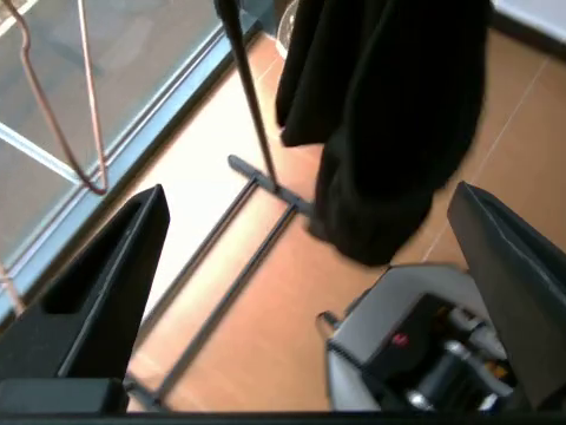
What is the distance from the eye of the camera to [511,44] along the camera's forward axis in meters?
1.366

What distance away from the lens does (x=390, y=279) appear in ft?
2.999

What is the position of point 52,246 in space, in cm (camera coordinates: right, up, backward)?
(-70.2, -10.2, -117.0)

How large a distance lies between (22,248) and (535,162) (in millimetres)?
1628

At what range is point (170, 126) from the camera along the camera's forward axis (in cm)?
130.4

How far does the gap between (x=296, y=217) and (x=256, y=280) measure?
23.0 centimetres

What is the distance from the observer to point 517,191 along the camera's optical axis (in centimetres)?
120.3

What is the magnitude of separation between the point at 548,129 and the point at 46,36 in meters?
1.474

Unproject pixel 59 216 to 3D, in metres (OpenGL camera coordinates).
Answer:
(-0.696, -0.012, -1.196)

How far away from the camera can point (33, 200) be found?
1.111m

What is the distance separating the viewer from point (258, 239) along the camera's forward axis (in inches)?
47.23

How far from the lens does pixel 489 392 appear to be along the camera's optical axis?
84.6 cm

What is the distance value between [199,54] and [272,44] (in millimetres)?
278

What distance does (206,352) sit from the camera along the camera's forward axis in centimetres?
111.3

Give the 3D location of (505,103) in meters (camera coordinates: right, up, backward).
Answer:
(0.755, 0.371, -1.296)

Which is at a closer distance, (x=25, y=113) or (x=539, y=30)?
(x=25, y=113)

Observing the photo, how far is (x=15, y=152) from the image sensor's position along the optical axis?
986 millimetres

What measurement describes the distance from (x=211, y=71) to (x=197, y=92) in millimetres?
91

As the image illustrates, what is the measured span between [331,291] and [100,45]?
3.051 ft

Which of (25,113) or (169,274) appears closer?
(25,113)

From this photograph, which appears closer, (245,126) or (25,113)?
(25,113)
